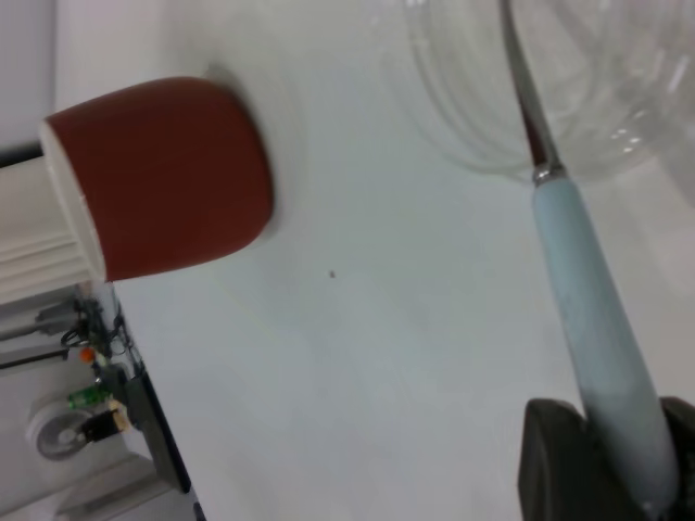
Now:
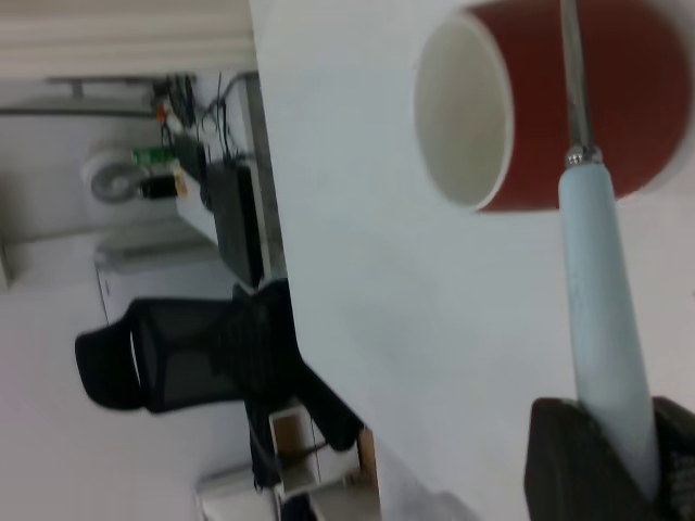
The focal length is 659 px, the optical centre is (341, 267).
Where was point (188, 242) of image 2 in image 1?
[148, 477]
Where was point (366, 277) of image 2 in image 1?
[211, 419]
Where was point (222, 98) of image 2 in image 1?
[118, 315]
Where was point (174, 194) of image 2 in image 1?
[117, 430]
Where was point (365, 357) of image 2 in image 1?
[239, 504]
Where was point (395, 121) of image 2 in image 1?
hidden
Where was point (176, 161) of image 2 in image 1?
[111, 395]
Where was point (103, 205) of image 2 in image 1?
[55, 463]
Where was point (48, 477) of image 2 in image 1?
out of view
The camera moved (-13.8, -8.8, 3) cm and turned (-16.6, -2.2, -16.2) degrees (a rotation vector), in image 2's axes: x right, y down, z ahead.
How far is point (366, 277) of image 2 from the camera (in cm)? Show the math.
Same point in image 1: (211, 419)
Lens distortion: small
Corrected for the turn = (211, 419) rotated by (16.6, 2.2, 16.2) degrees = (229, 190)
Disparity in x = 229 - 366 = -137 px
Pixels from centre = 229 - 341 = -112 px
Depth = (focal length * move right - pixels from centre * move ahead) / disparity = (659 * (-13.8) - (-112) * 3) / (-137) = (-9094.2 - (-336)) / (-137) = -8758.2 / (-137) = 63.9 cm
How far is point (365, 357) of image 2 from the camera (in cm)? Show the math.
Same point in image 1: (239, 504)
Lens distortion: small
Corrected for the turn = (239, 504) rotated by (16.6, 2.2, 16.2) degrees = (237, 274)
Disparity in x = 237 - 365 = -128 px
Pixels from centre = 237 - 341 = -104 px
Depth = (focal length * move right - pixels from centre * move ahead) / disparity = (659 * (-13.8) - (-104) * 3) / (-128) = (-9094.2 - (-312)) / (-128) = -8782.2 / (-128) = 68.6 cm
